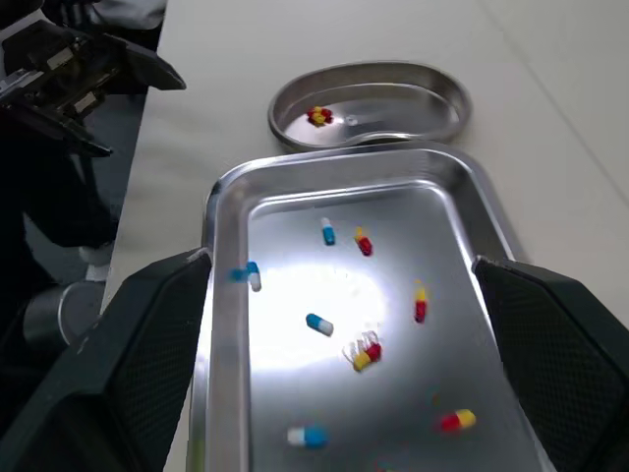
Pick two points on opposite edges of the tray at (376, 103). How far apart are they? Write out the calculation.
Physical span ≈ 18.2 cm
Endpoints: (269, 111), (468, 97)
Apparent span = √((468 − 269)² + (111 − 97)²) = 199 px
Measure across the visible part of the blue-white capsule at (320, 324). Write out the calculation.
Physical span ≈ 2.0 cm
Endpoints: (305, 317), (333, 331)
Apparent span = √((333 − 305)² + (331 − 317)²) = 31 px
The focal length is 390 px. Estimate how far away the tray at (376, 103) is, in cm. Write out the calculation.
Depth = focal length × physical span / apparent span = 390 × 18.2 / 199 = 35.7 cm
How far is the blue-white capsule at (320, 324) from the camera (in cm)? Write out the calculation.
Depth = focal length × physical span / apparent span = 390 × 2.0 / 31 = 25.2 cm
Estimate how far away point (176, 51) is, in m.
0.450
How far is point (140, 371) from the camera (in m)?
0.061
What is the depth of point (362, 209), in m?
0.305
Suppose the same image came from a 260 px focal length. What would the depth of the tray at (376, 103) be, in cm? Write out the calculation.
Depth = focal length × physical span / apparent span = 260 × 18.2 / 199 = 23.8 cm
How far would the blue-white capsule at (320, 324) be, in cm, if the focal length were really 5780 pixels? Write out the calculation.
Depth = focal length × physical span / apparent span = 5780 × 2.0 / 31 = 372.9 cm
